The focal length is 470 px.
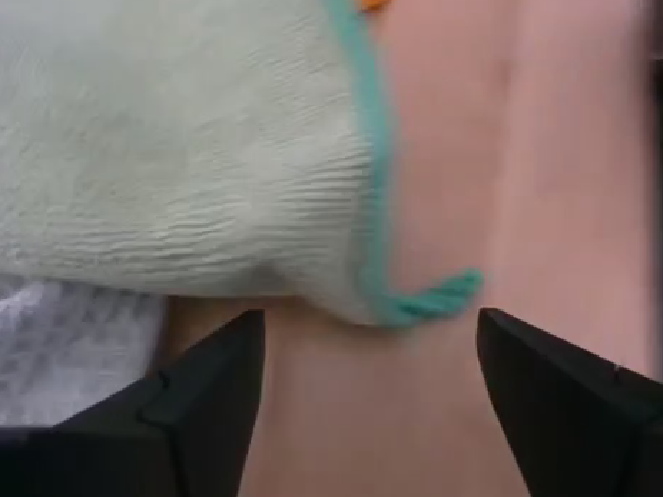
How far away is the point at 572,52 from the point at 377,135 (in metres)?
0.108

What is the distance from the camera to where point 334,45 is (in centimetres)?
10.7

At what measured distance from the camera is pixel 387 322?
0.389ft

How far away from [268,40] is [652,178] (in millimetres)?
119

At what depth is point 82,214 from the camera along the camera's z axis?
0.109 meters

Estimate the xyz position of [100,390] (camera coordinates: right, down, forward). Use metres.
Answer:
(-0.056, 0.034, 0.111)

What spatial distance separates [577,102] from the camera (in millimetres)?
152

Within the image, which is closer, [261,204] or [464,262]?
[261,204]

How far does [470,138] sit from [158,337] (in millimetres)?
109

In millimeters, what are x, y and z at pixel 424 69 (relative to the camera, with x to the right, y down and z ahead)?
(32, -61, 159)

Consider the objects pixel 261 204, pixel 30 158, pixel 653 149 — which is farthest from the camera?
pixel 653 149

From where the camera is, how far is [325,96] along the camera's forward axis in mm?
103

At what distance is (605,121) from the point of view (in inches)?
5.84

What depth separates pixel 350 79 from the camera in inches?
4.06

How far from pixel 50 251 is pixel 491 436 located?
114mm

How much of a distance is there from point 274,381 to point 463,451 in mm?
49

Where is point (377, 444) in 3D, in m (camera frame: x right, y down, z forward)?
(0.011, 0.047, 0.110)

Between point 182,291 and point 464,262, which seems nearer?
point 182,291

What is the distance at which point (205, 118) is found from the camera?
110 millimetres

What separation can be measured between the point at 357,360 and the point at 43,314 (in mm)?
77

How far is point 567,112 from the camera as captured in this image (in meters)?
0.150

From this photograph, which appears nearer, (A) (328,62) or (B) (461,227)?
(A) (328,62)

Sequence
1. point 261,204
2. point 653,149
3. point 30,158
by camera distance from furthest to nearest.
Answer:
point 653,149, point 30,158, point 261,204
